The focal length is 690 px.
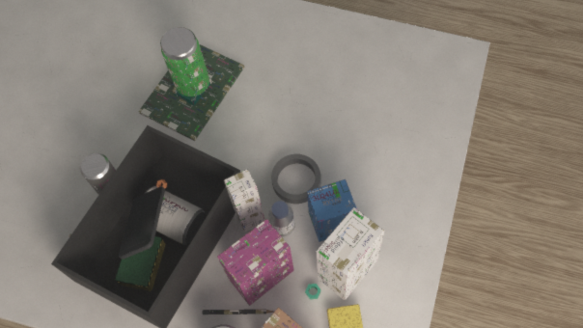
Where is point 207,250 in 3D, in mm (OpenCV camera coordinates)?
(-156, 160, 1297)

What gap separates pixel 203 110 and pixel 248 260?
40.9 centimetres

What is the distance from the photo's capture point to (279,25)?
1535 mm

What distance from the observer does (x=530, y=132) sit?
84.85 inches

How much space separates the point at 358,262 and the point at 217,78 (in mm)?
553

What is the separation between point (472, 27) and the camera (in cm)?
232.3

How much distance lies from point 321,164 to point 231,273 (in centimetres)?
34.0

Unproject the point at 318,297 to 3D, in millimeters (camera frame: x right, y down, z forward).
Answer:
(49, 246, 1280)

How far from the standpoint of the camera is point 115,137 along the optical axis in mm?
1442

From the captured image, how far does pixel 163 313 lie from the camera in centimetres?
122.5

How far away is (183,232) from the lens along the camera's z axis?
1278mm

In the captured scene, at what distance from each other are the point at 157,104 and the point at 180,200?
0.250 m

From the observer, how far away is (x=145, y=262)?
50.68 inches

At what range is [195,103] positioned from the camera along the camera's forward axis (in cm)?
145.1

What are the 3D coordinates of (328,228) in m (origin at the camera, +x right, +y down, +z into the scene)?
(0.068, 0.117, 1.271)

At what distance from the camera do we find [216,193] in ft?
4.519

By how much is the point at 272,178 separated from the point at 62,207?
0.416 m
